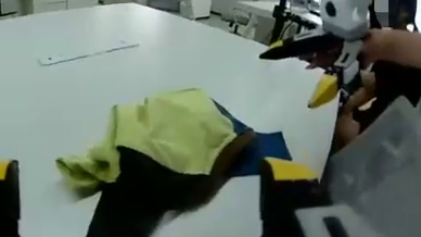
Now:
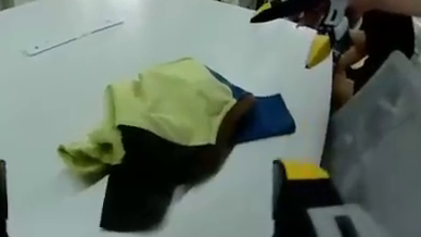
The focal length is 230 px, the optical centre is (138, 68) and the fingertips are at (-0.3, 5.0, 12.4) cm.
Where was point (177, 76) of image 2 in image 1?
[182, 105]
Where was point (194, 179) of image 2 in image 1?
[185, 206]
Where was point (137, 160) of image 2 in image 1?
[131, 181]
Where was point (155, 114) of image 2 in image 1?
[156, 140]
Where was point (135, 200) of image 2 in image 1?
[126, 219]
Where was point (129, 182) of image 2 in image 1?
[121, 201]
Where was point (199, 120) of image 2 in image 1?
[197, 150]
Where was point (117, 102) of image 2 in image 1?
[120, 124]
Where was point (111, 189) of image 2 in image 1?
[102, 205]
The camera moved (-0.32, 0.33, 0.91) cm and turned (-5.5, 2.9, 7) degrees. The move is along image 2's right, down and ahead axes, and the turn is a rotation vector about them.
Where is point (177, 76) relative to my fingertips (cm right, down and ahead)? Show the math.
Match in image 1: (182, 105)
Lens distortion: small
Corrected for the turn = (182, 105) rotated by (5.5, -2.9, -7) degrees = (172, 78)
Disparity in x = 172 - 177 = -5 px, too small to triangulate
Estimated depth ~ 30.6 cm
Right of the camera = (x - centre x) * depth / focal length = (177 - 138) * 30.6 / 230 = 5.2 cm
Down from the camera = (y - centre y) * depth / focal length = (76 - 68) * 30.6 / 230 = 1.1 cm
From the fingertips = (right, down, depth) - fingertips = (5.2, 1.1, 30.6) - (-0.3, 5.0, 12.4) = (5.5, -3.9, 18.2) cm
Between the fingers? no
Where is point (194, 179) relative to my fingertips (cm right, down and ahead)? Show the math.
Match in image 1: (185, 206)
Lens distortion: too large to triangulate
Estimated depth ~ 22.9 cm
Right of the camera ~ 6.3 cm
Down from the camera ~ 12.4 cm
From the fingertips = (right, down, depth) - fingertips = (6.3, 12.4, 22.9) - (-0.3, 5.0, 12.4) = (6.6, 7.4, 10.5) cm
Between the fingers? no
